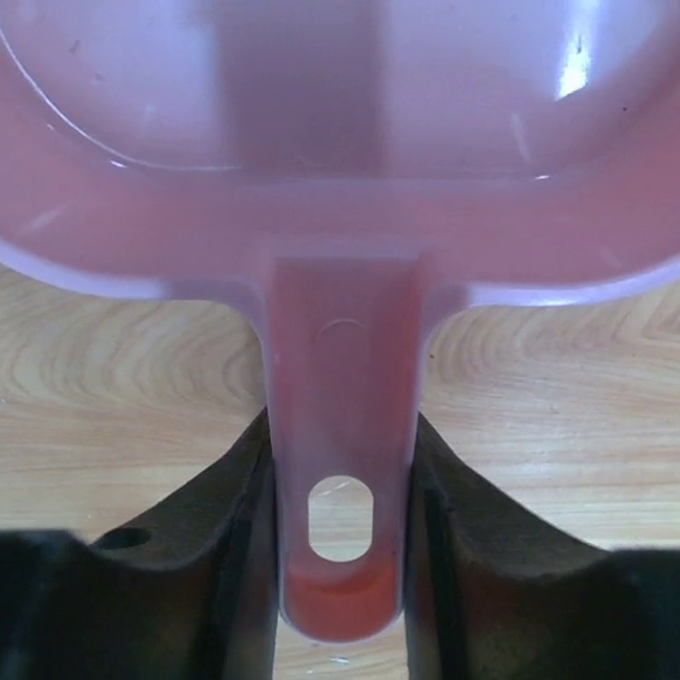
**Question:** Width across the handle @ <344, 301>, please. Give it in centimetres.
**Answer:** 2.6 cm, roughly.

